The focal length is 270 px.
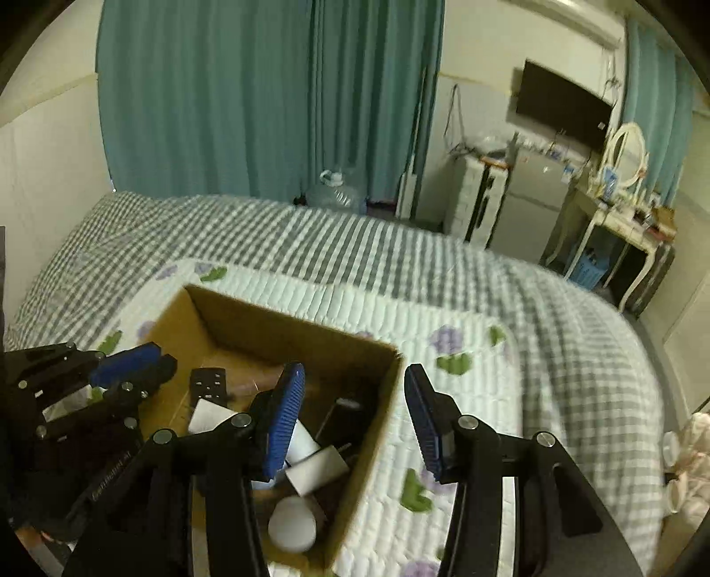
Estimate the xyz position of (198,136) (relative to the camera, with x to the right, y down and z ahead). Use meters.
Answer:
(-0.710, -0.733, 0.932)

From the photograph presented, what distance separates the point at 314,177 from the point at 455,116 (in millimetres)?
1215

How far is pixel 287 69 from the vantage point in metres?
1.277

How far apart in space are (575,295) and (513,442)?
18.77 inches

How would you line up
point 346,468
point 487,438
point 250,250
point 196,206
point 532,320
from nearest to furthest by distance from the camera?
point 487,438 → point 346,468 → point 532,320 → point 250,250 → point 196,206

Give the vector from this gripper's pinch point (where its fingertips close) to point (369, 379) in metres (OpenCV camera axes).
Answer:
(0.013, 0.043, 0.132)

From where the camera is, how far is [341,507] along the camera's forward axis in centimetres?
17.5

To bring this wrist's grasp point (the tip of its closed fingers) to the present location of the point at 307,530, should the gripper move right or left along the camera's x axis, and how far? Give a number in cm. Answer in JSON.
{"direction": "left", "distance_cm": 3.2}

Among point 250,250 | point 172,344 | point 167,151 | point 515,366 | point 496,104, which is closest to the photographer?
point 172,344

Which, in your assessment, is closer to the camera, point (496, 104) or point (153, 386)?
point (153, 386)

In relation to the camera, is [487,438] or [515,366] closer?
[487,438]

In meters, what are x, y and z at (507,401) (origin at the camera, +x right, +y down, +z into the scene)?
(0.176, 0.119, 0.264)

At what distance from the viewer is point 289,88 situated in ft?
4.583

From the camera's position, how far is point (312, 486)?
0.190m

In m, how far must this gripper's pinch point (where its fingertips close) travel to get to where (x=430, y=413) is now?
0.051

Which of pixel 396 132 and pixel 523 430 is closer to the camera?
pixel 523 430

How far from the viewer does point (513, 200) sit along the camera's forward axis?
1.374 metres

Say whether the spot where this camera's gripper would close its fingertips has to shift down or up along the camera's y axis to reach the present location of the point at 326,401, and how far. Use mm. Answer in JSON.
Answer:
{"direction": "down", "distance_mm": 73}

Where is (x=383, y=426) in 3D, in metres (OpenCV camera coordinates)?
(0.020, 0.087, 0.171)

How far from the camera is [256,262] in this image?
408mm

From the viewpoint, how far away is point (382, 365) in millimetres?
233

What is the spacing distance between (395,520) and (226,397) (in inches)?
8.56

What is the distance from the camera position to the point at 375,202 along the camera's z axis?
2.134m

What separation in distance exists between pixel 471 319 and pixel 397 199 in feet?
6.257

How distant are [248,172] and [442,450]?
1.620m

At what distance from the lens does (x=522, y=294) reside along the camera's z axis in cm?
37.7

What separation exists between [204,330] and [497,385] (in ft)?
1.151
